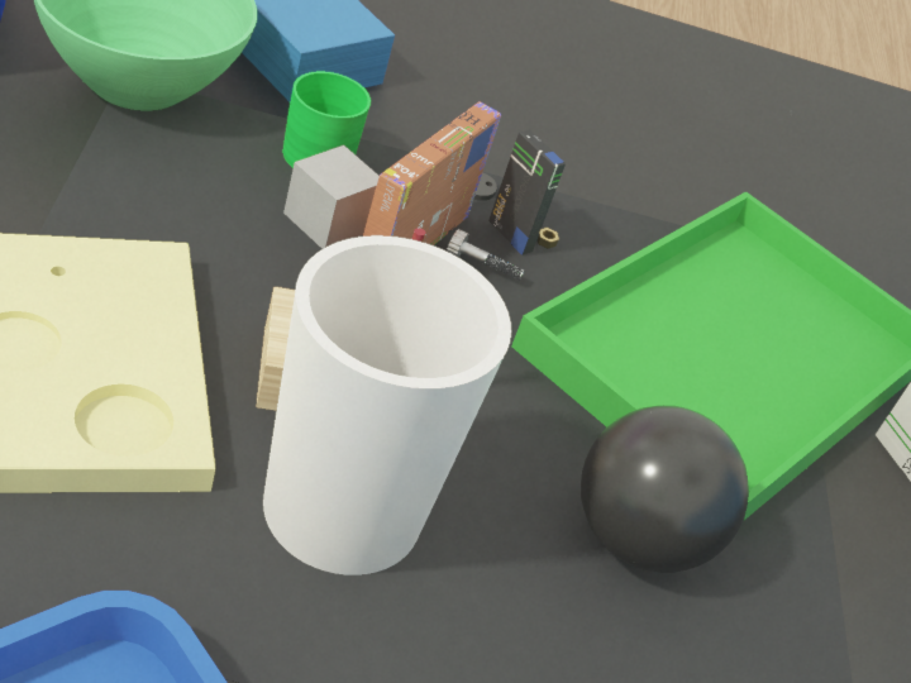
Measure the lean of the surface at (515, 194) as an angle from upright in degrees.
0
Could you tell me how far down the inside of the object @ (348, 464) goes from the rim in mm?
103
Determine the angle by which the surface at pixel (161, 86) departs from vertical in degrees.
28
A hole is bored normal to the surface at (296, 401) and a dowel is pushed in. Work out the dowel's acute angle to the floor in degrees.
3
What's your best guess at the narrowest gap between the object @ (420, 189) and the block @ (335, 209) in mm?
15
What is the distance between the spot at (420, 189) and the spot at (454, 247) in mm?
57
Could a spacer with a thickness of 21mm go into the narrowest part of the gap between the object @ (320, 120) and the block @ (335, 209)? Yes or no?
No
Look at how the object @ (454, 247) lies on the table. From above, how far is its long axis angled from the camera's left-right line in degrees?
23
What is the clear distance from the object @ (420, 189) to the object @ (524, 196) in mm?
11
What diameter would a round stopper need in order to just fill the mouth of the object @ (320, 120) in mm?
36
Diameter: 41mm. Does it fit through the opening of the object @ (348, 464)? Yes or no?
Yes
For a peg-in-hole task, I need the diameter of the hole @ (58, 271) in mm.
6
